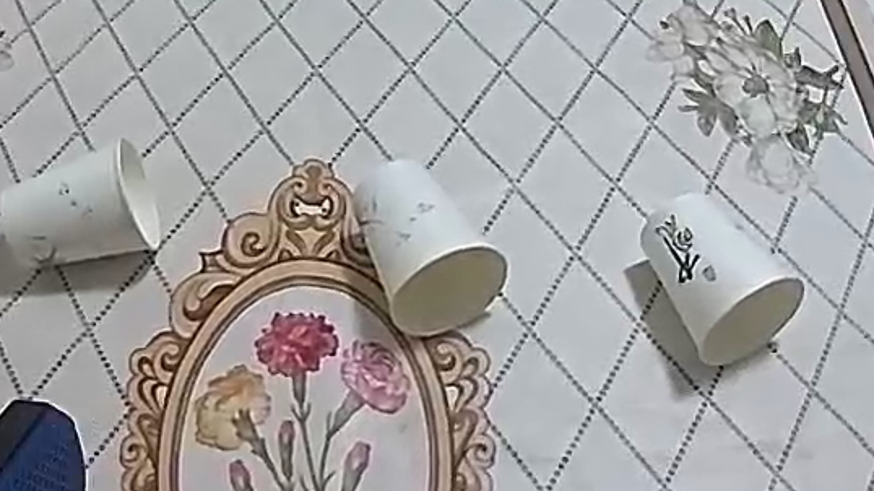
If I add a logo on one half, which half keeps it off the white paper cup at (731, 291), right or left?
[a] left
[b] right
[a] left

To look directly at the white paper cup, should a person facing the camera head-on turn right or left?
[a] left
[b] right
[a] left

